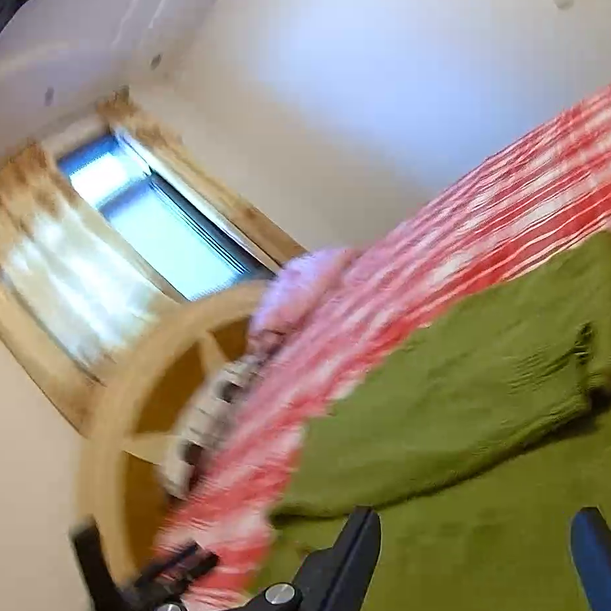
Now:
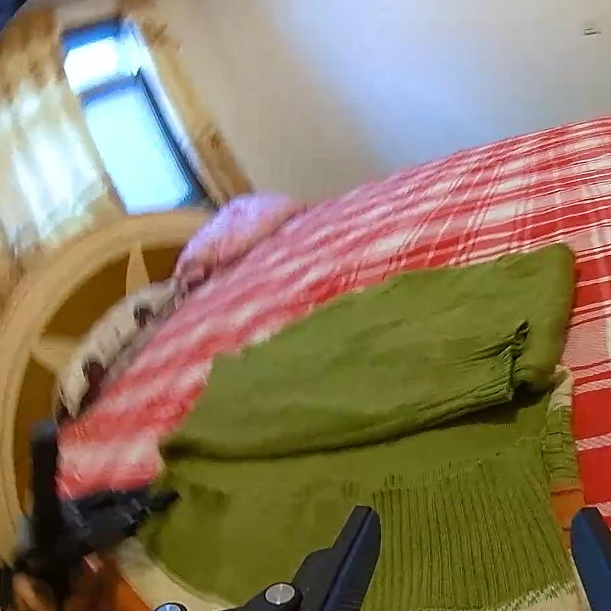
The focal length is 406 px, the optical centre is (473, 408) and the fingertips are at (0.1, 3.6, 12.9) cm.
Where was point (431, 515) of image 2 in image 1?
[527, 543]
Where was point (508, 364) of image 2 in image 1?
[579, 372]
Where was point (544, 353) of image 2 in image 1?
out of view
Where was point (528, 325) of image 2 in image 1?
[591, 326]
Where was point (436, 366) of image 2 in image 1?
[510, 389]
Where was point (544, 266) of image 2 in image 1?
[594, 259]
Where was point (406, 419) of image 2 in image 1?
[492, 449]
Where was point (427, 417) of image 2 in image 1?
[512, 443]
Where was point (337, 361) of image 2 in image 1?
[417, 402]
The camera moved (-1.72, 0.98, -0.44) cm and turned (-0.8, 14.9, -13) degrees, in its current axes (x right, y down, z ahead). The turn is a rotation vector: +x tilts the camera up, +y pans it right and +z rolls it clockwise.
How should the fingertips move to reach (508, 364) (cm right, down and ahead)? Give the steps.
Same point in image 1: (579, 372)
Lens distortion: small
With the camera's turn undone = (579, 372) rotated by (0.8, -14.9, 13) degrees = (478, 380)
Shift in x = 478 - 508 = -30 px
Pixels from centre = 478 - 473 = 5 px
Depth = (focal length * move right - pixels from centre * move ahead) / shift = (406 * (-1.72) - 5 * (-0.44)) / (-30) = (-698.32 - (-2.2)) / (-30) = -696.12 / (-30) = 23.2 cm
Right of the camera = (x - centre x) * depth / focal length = (508 - 473) * 23.2 / 406 = 2.0 cm
Down from the camera = (y - centre y) * depth / focal length = (364 - 408) * 23.2 / 406 = -2.5 cm
Offset = (right, down, depth) - fingertips = (2.0, -2.5, 23.2) - (0.1, 3.6, 12.9) = (1.9, -6.1, 10.3) cm
Between the fingers? no
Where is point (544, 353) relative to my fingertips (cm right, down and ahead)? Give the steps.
Same point in image 1: out of view, so can't triangulate
Depth by eye ~ 23.7 cm
Right of the camera = (x - centre x) * depth / focal length = (544 - 473) * 23.7 / 406 = 4.1 cm
Down from the camera = (y - centre y) * depth / focal length = (353 - 408) * 23.7 / 406 = -3.2 cm
Offset = (right, down, depth) - fingertips = (4.1, -3.2, 23.7) - (0.1, 3.6, 12.9) = (4.0, -6.8, 10.8) cm
Between the fingers? no
